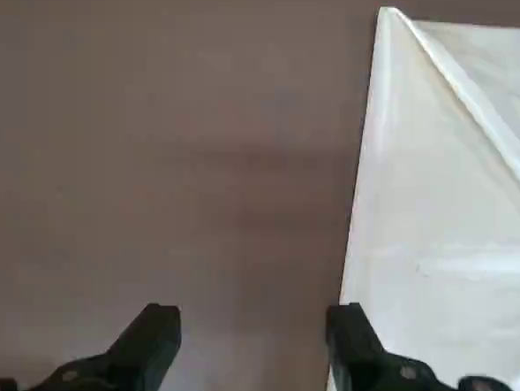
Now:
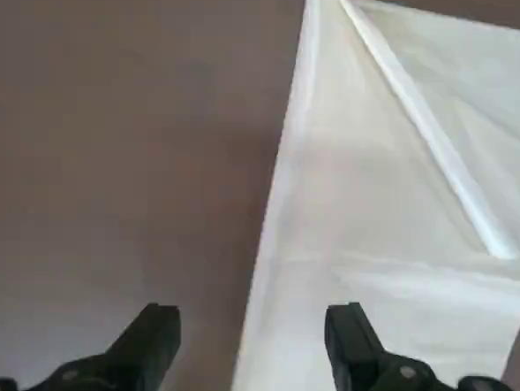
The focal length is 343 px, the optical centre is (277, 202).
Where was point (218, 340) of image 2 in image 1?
[312, 334]
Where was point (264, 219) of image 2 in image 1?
[351, 221]
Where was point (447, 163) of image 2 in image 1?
[509, 155]
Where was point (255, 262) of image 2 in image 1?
[344, 260]
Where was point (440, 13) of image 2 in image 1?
[497, 27]
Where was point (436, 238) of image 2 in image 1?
[504, 222]
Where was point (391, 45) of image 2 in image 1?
[456, 59]
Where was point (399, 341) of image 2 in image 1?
[476, 318]
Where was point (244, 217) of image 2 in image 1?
[333, 221]
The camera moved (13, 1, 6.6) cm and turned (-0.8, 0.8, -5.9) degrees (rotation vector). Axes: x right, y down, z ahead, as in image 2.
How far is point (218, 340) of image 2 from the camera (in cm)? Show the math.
Same point in image 1: (312, 334)
Lens distortion: small
With the camera's turn undone = (312, 334) rotated by (0.8, -0.8, 5.9) degrees = (294, 331)
Disparity in x = 294 - 218 = 76 px
Pixels from centre = 294 - 277 = 17 px
Depth = (focal length × move right - pixels from centre × move ahead) / disparity = (343 × 13 - 17 × 6.6) / 76 = (4459 - 112.2) / 76 = 4346.8 / 76 = 57.2 cm
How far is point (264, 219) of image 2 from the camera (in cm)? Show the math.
Same point in image 1: (351, 221)
Lens distortion: small
With the camera's turn undone = (351, 221) rotated by (0.8, -0.8, 5.9) degrees = (344, 223)
Disparity in x = 344 - 264 = 80 px
Pixels from centre = 344 - 277 = 67 px
Depth = (focal length × move right - pixels from centre × move ahead) / disparity = (343 × 13 - 67 × 6.6) / 80 = (4459 - 442.2) / 80 = 4016.8 / 80 = 50.2 cm
